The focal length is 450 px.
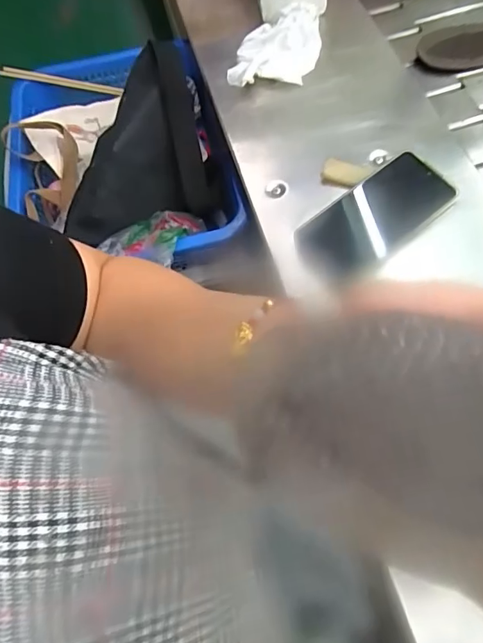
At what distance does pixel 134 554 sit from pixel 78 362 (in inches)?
3.10

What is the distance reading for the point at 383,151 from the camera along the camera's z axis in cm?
50.2

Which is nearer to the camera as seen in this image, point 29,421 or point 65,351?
point 29,421

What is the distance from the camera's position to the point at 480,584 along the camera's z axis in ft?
0.473

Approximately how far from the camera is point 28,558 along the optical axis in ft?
0.494

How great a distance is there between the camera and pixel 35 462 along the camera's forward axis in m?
0.165

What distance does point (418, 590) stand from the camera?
32.9 cm

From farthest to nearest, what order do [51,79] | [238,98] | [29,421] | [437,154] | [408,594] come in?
[51,79]
[238,98]
[437,154]
[408,594]
[29,421]

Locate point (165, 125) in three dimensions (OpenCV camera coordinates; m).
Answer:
(-0.092, -0.242, 0.543)

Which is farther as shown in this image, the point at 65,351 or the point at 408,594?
the point at 408,594

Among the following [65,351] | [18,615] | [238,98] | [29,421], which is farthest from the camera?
[238,98]

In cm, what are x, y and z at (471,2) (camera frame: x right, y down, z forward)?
(36.5, -50.9, 65.9)

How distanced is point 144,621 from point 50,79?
2.603 ft

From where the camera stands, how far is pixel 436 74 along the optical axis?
0.602 meters

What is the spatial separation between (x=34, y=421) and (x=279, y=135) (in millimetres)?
472

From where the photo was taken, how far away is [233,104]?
1.893 feet

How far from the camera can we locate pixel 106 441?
0.185 meters

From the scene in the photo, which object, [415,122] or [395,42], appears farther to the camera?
[395,42]

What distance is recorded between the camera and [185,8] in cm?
69.5

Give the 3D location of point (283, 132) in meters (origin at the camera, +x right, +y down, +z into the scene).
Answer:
(0.053, -0.235, 0.538)

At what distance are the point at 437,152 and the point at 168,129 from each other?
33.1 centimetres

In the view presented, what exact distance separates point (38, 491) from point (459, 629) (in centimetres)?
31.2

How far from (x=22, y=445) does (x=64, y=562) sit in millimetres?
41
